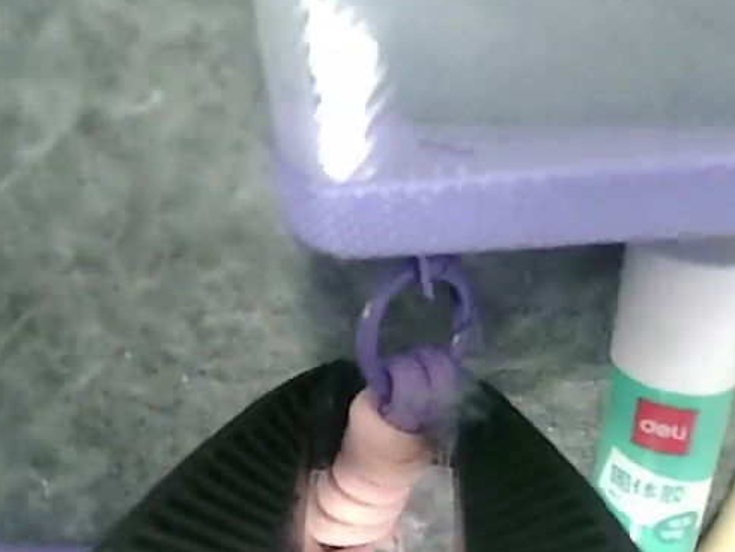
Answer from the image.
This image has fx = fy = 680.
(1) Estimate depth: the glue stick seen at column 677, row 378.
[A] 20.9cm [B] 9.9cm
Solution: [B] 9.9cm
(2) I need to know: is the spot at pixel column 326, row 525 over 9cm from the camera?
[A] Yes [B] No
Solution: [A] Yes
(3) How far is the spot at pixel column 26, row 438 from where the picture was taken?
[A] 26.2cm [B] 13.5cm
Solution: [B] 13.5cm
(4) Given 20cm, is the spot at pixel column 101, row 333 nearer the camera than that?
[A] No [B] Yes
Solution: [B] Yes
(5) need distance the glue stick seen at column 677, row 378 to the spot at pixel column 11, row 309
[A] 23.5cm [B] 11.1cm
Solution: [B] 11.1cm
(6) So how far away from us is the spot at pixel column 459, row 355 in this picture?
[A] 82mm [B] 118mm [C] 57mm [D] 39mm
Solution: [B] 118mm
